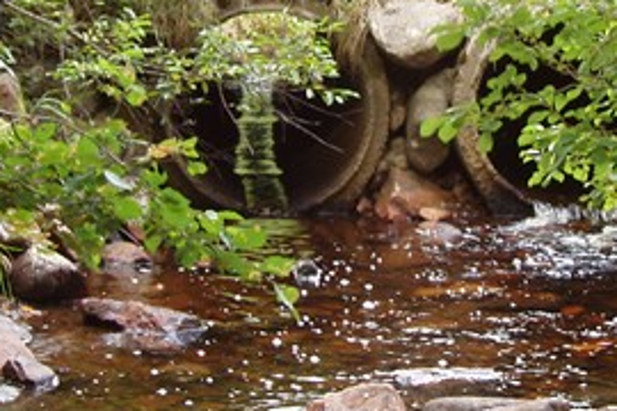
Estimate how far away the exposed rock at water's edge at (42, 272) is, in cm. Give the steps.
Edges: (7, 276), (86, 276)
Actual size ~ 37.8 cm
Size in pixels = 86 - 7 = 79 px
Focal length ~ 1320 px
Depth = focal length * actual size / size in pixels = 1320 * 37.8 / 79 = 631.6 cm
